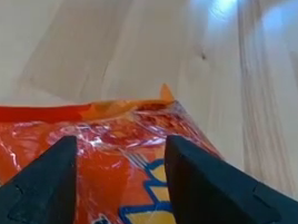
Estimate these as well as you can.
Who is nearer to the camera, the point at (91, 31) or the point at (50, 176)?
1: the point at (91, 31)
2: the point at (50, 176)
2: the point at (50, 176)

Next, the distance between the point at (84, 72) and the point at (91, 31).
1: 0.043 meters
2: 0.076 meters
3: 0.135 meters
1: 0.043 meters

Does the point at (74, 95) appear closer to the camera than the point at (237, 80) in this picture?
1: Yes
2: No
1: Yes

